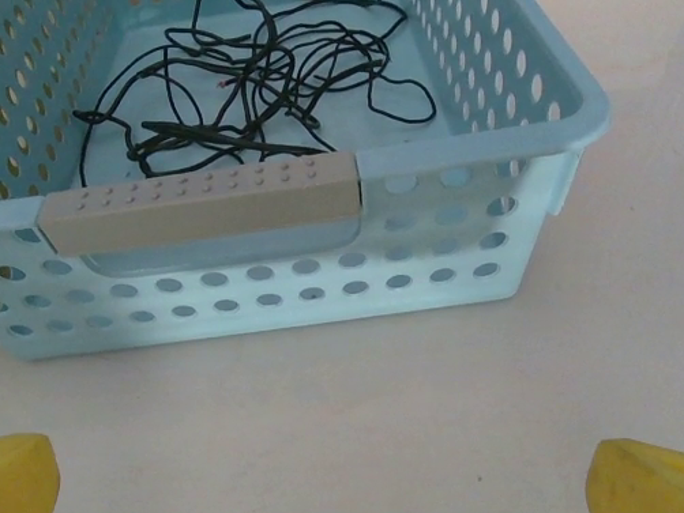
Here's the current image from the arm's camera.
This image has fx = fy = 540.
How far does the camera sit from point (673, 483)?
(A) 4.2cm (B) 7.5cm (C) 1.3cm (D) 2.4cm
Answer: B
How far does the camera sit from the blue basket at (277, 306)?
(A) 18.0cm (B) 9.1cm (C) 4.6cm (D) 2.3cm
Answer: A
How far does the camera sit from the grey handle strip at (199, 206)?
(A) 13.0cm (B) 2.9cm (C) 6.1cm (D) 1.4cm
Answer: A
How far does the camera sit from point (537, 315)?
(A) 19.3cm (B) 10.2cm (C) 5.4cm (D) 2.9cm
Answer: A
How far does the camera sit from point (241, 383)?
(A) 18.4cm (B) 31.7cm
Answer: A
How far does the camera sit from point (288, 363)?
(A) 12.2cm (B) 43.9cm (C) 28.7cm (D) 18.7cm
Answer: D
